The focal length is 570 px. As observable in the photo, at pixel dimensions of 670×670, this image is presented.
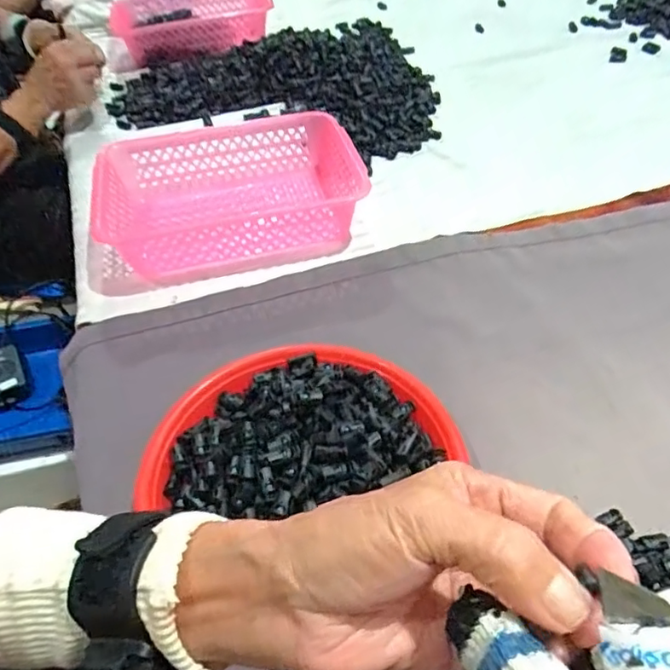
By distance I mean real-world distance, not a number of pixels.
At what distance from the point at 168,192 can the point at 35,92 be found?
0.326 m

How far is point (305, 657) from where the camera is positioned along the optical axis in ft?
0.622

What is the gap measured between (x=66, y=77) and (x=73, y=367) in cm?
54.1

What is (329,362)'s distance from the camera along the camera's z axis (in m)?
0.533

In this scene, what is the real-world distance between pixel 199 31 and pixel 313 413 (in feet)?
3.037

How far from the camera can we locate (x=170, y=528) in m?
0.233

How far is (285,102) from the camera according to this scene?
0.931 meters

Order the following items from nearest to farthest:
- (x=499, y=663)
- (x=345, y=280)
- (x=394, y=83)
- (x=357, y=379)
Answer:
(x=499, y=663) < (x=357, y=379) < (x=345, y=280) < (x=394, y=83)

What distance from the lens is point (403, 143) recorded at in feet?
2.777

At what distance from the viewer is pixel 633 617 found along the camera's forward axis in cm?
15.3

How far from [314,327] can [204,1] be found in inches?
38.03

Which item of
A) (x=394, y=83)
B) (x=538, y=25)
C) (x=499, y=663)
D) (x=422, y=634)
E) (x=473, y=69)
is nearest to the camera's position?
(x=499, y=663)

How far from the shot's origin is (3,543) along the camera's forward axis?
26.8cm

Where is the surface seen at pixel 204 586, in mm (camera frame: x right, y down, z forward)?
(-49, 94, 213)

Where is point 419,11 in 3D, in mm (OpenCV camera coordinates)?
(188, -716, 1253)

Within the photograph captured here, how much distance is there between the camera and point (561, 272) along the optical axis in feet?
2.143

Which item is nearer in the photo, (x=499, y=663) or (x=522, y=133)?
(x=499, y=663)

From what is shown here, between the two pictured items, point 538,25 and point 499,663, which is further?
point 538,25

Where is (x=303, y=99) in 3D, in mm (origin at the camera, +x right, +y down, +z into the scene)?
(-52, -383, 920)

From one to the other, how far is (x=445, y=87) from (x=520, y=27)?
34.8cm

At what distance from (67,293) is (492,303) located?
2.624 feet

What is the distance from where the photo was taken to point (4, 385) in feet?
3.018

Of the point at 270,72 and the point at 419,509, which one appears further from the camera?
the point at 270,72
